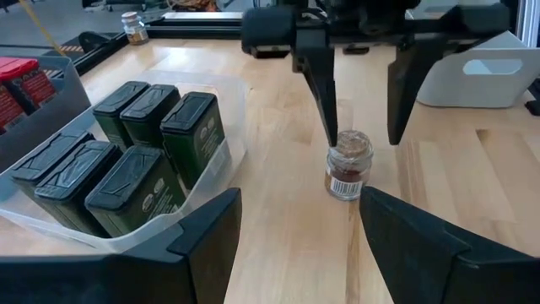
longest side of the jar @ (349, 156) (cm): 6.6
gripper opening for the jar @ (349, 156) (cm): 3.8
